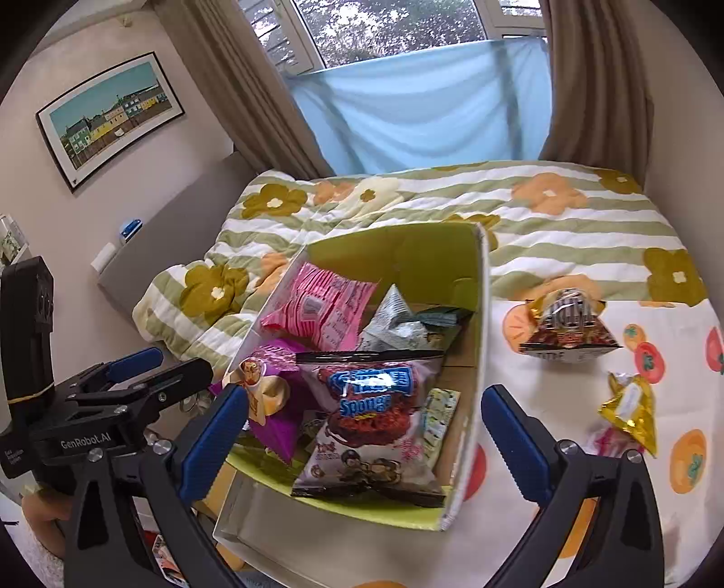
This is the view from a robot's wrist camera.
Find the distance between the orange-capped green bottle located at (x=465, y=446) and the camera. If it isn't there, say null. null
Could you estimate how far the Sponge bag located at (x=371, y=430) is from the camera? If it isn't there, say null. Maybe 15.9 cm.
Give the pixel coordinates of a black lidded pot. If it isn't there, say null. null
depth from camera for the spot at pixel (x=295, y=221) That's 107.0 cm.
